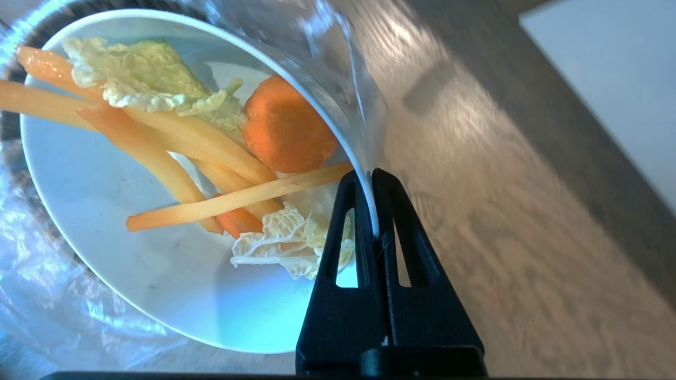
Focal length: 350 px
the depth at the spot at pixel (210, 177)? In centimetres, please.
11.3 centimetres
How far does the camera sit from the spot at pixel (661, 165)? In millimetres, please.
319 millimetres
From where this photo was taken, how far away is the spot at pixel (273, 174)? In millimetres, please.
114 millimetres
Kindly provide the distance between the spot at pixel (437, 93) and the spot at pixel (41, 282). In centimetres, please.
75.1 centimetres
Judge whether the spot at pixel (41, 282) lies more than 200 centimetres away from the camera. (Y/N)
N
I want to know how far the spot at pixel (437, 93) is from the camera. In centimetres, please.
47.1 centimetres
